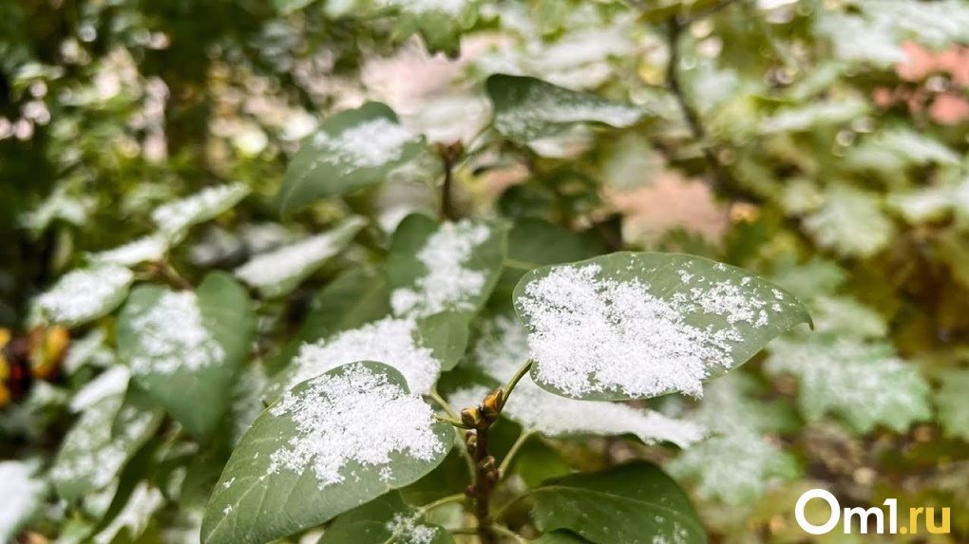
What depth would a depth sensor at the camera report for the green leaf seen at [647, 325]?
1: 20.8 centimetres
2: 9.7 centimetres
1
